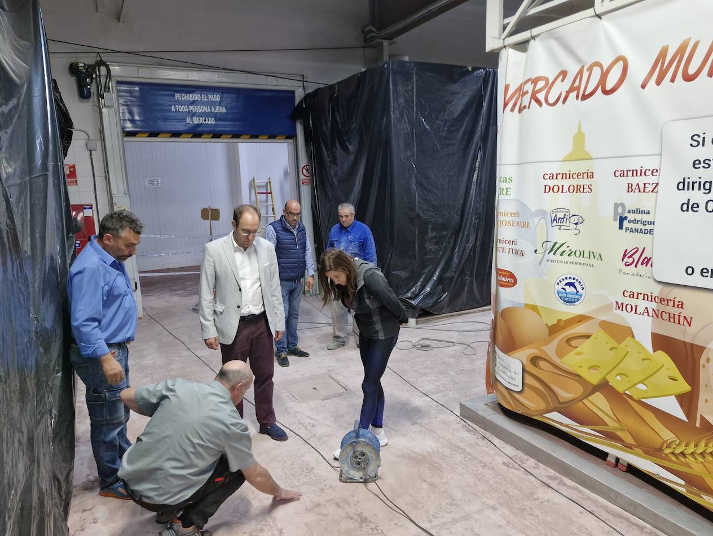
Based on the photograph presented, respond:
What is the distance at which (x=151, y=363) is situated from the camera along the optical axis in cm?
506

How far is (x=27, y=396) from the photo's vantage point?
72.9 inches

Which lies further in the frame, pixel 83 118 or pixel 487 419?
pixel 83 118

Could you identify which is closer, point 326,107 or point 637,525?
point 637,525

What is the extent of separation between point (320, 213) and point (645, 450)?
5650mm

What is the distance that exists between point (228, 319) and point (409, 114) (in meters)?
3.55

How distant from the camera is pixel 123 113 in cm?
675

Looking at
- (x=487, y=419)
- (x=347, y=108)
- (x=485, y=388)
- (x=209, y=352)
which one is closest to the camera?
(x=487, y=419)

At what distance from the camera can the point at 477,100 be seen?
19.9 ft

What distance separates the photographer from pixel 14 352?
5.58 feet

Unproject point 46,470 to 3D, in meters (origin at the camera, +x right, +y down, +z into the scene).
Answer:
(-1.25, 0.82, 2.07)

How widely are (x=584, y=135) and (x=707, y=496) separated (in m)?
1.91

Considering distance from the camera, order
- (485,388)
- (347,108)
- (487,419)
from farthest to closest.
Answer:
(347,108)
(485,388)
(487,419)

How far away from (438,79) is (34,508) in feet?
17.8

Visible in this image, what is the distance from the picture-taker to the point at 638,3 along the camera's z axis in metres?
2.50

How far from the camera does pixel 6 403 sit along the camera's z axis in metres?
1.55

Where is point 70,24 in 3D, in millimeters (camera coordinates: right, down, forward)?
(-3439, -2934, 6254)

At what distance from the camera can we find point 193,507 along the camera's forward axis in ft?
7.89

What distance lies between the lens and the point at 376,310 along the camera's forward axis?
310 centimetres

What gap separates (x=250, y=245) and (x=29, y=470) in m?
1.81

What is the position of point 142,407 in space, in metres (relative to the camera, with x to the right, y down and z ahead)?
(-0.99, 0.65, 2.36)

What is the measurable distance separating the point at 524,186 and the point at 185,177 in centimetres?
948

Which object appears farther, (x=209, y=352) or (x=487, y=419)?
(x=209, y=352)
